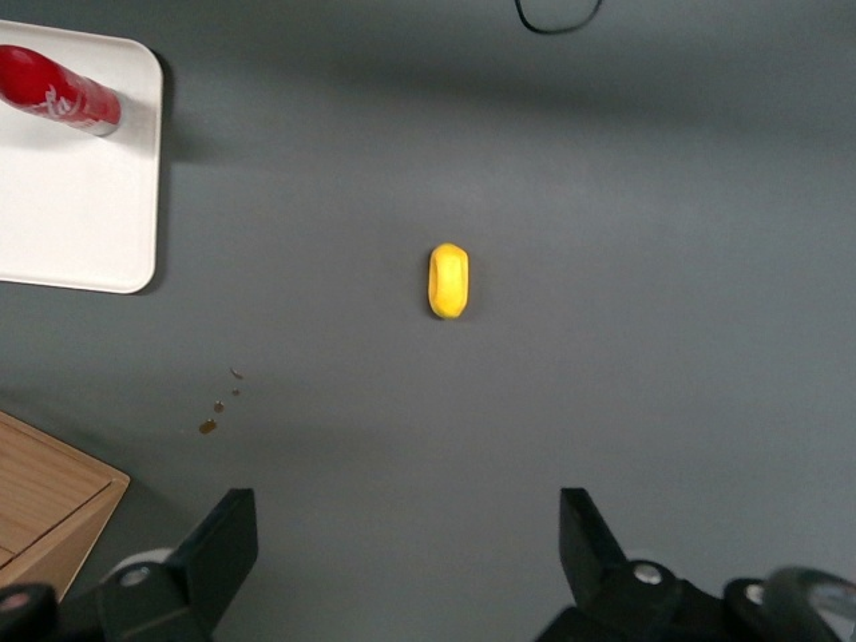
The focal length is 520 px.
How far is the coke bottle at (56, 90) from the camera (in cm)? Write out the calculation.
True size ≈ 4.7 cm
Endpoints: (45, 117), (66, 69)
Size in the image = sqrt((66 - 45)^2 + (117 - 69)^2) = 52 px
Depth = focal length * true size / size in the image = 520 * 4.7 / 52 = 47.0 cm
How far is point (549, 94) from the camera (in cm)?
58.3
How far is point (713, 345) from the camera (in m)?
0.645
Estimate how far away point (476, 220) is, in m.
0.599
